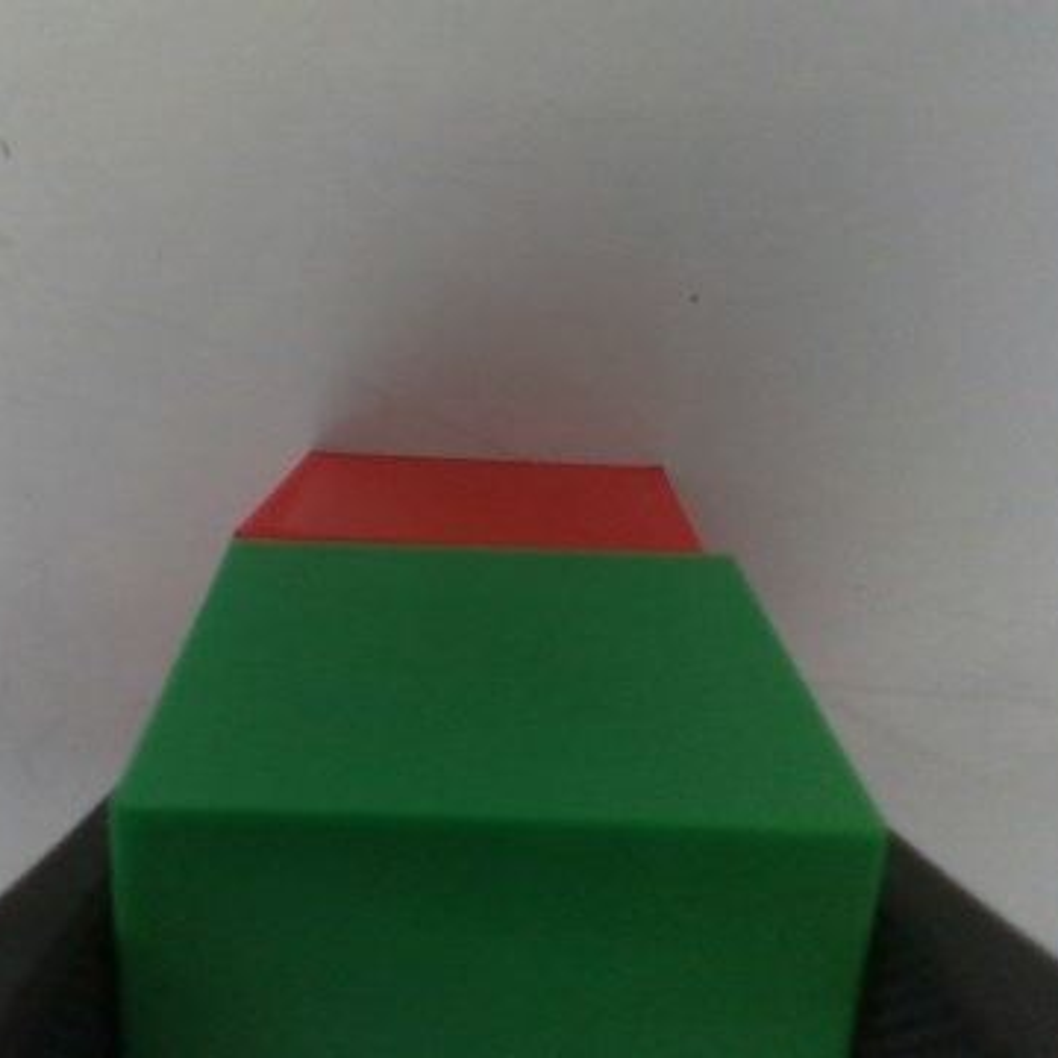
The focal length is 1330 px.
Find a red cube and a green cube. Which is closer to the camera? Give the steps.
Red cube: at (471, 509), depth: about 16.0 cm
Green cube: at (501, 768), depth: about 9.3 cm
Depths: 9.3 < 16.0
Answer: green cube
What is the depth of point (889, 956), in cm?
9.1
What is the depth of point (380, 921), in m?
0.089
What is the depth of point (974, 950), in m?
0.087
